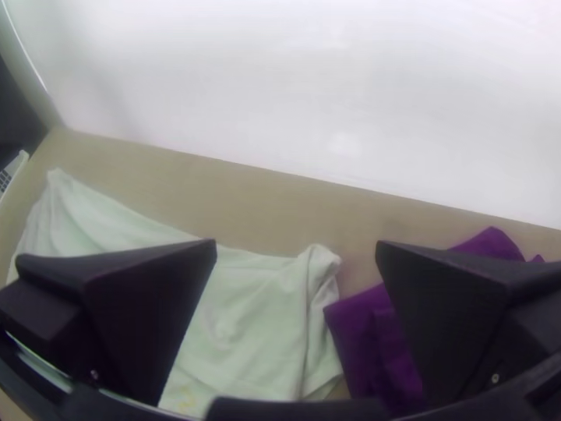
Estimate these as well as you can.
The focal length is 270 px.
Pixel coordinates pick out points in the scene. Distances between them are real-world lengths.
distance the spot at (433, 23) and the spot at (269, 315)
roughly 36.0 cm
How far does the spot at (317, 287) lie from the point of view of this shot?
roughly 26.8 cm
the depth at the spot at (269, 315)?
roughly 26.0 cm
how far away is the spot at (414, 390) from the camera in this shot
roughly 13.1 cm
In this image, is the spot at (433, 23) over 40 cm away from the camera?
no
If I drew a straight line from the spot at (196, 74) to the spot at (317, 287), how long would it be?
roughly 37.3 cm
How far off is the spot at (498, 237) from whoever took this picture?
roughly 21.8 cm
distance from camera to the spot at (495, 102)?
roughly 24.2 cm
